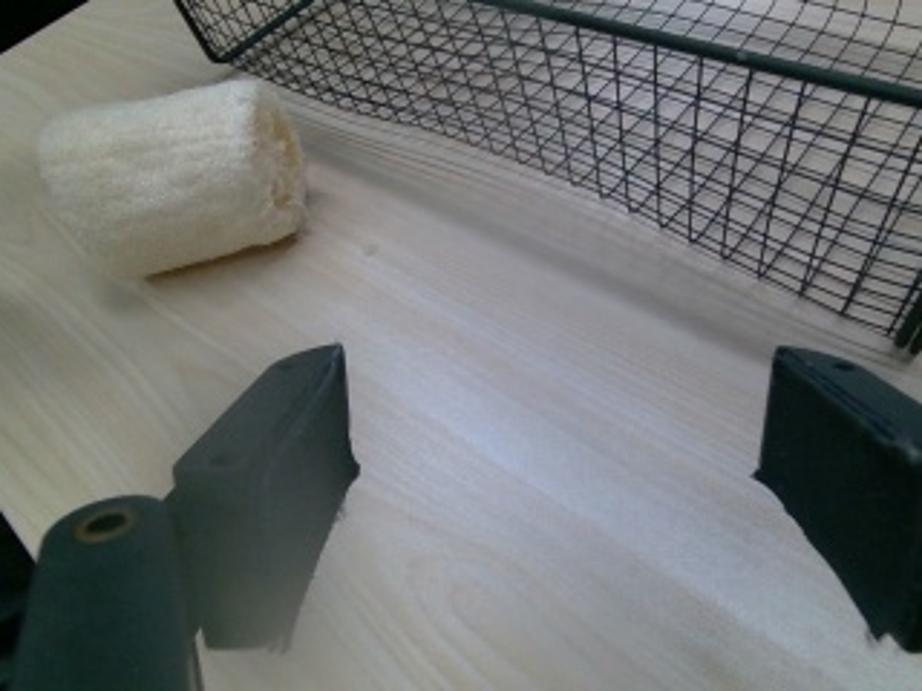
(1) Please check if the roll seen at 171,171's width goes beyond 8 centimetres. Write 1 for yes and 0 for no.
Solution: 0
